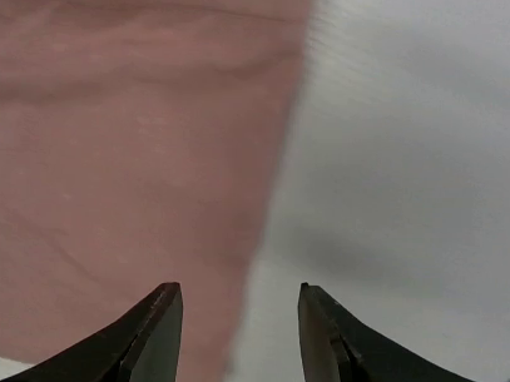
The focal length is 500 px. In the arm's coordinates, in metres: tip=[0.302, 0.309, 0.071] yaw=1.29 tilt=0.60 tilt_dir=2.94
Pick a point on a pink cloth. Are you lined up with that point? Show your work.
Pink cloth: pixel (68, 95)
Going straight down, the gripper lands at: (248, 234)
Offset right in the picture ≈ -0.072 m
Offset up in the picture ≈ 0.059 m
Picture right, in the arm's axes = (cos(yaw), sin(yaw)) = (cos(1.29), sin(1.29)) = (0.277, 0.961)
Picture up, in the arm's axes = (-sin(yaw), cos(yaw)) = (-0.961, 0.277)
Move = offset right * picture right + offset up * picture up = -0.072 * (0.277, 0.961) + 0.059 * (-0.961, 0.277) = (-0.077, -0.053) m
New position = tip + move = (0.302, 0.309) + (-0.077, -0.053) = (0.225, 0.256) m
Distance to move = sqrt((-0.077)^2 + (-0.053)^2) = 0.093 m
Lined up (within 0.02 m)? 0.093 >= 0.02, so no
